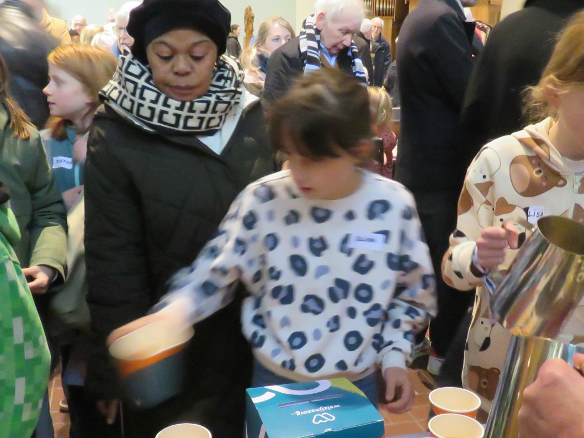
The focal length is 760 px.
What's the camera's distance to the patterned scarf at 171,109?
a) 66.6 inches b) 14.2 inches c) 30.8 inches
a)
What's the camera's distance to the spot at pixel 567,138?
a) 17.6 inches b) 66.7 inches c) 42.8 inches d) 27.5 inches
b)
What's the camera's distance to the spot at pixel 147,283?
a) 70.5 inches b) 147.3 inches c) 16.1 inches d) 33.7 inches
a)
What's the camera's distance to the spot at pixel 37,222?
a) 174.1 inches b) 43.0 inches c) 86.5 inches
c)
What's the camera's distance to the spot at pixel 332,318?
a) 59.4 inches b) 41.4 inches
a)
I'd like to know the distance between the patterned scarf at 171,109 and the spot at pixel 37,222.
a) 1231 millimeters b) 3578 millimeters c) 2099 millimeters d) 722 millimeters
d)
